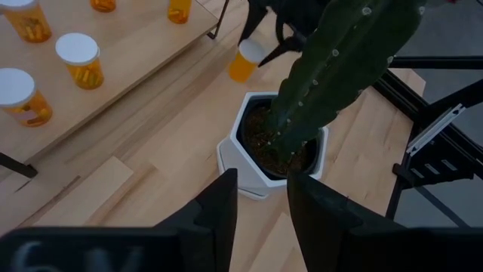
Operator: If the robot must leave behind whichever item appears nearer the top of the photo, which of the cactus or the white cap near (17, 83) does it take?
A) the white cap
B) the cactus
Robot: A)
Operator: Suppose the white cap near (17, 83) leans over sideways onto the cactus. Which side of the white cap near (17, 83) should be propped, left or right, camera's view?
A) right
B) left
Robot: A)
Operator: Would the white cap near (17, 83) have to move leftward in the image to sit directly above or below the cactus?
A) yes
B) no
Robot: B)
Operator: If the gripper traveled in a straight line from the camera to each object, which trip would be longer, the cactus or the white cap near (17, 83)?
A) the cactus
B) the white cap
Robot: B)
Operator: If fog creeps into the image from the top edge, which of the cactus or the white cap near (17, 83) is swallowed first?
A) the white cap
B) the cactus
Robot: B)
